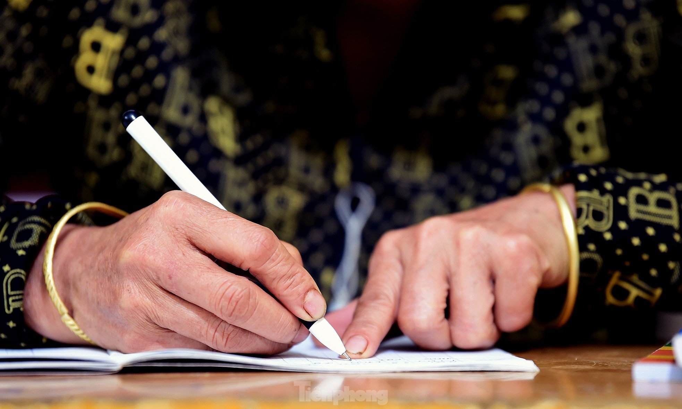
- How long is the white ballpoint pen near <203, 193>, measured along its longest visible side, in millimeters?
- 134 millimeters.
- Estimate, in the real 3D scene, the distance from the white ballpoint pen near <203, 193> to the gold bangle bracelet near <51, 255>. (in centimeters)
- Straight line: 7.5 centimeters.
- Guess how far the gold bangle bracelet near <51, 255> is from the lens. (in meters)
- The depth is 0.292 meters.
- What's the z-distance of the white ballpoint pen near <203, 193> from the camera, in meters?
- I'd say 0.278 meters.
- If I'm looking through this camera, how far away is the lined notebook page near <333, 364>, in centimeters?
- I'd say 25.7 centimeters.
